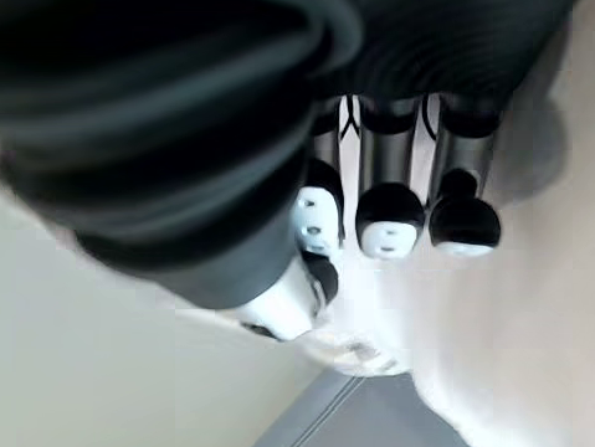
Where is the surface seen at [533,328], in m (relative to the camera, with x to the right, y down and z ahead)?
(0.105, 0.047, 0.157)

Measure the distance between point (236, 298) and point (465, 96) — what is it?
0.249 feet

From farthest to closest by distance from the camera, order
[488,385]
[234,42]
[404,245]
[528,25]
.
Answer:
[488,385]
[404,245]
[528,25]
[234,42]

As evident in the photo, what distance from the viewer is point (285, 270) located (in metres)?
0.102

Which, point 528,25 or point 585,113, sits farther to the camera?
point 585,113

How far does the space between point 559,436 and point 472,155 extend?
156 millimetres

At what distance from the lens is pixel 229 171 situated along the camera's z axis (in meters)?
0.066

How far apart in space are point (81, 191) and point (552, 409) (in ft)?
0.670

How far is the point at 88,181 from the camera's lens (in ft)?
0.214

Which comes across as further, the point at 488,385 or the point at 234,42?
the point at 488,385

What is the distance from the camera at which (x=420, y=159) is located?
0.586ft

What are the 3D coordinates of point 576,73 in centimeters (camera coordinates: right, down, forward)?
(9.0, -4.8, 12.0)

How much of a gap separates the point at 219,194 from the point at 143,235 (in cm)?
1.7

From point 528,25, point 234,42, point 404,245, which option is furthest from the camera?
point 404,245

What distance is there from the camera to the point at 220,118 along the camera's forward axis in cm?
6.4

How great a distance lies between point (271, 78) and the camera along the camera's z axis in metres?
0.064

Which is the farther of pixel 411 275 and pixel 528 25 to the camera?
pixel 411 275

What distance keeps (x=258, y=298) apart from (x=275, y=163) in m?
0.045

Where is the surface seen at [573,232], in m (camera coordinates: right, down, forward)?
(0.102, 0.003, 0.132)

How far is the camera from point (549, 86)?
0.421 ft

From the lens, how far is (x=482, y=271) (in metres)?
0.174

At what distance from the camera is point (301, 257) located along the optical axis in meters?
0.119

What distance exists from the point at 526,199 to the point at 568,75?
0.046 m
